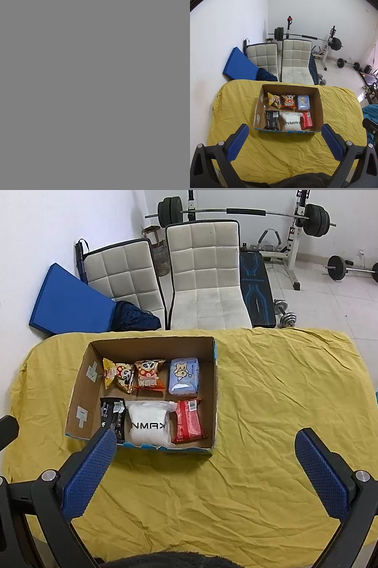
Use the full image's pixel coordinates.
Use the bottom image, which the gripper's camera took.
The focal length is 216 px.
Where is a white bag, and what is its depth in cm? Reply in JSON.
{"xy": [149, 424], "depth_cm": 44.3}
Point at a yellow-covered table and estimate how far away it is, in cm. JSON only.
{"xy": [277, 392], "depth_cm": 53.5}
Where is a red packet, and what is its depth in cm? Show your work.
Position in the image: (187, 420)
Edges: (185, 400), (189, 441)
Size in the image = sqrt((189 - 185)**2 + (441 - 400)**2) = 41 px
Physical size ~ 9.4 cm
Depth = focal length * physical size / size in the image = 216 * 9.4 / 41 = 49.5 cm
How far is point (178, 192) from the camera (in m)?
1.54
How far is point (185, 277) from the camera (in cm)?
116.8
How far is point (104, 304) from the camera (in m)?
0.96
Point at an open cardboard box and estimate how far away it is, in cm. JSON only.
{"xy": [84, 382], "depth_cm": 48.7}
